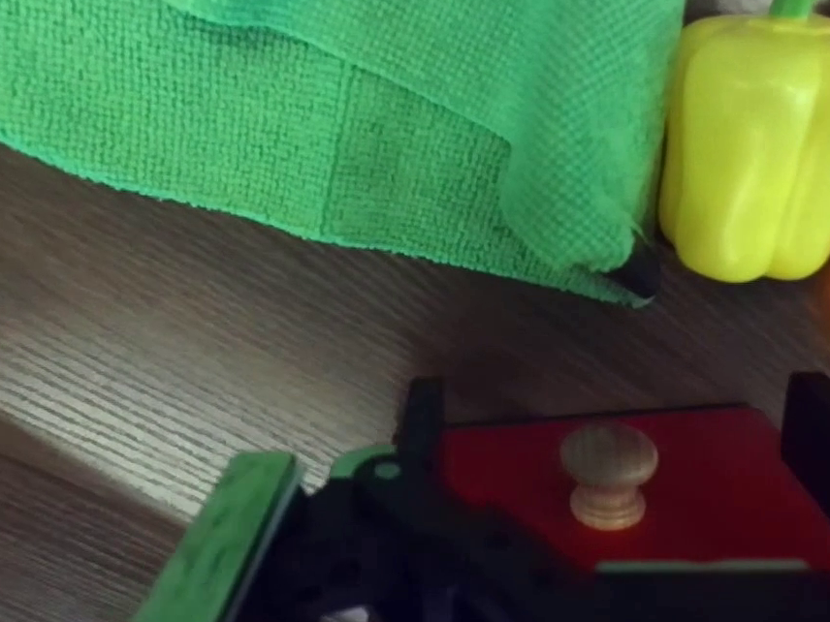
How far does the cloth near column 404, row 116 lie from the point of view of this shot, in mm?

Roughly 179 millimetres from the viewpoint.

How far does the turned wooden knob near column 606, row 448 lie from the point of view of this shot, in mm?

Roughly 149 millimetres from the viewpoint.

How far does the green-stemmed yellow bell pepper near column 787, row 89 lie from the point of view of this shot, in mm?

Roughly 135 millimetres from the viewpoint.

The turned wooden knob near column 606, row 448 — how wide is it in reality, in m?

Looks like 0.016 metres.

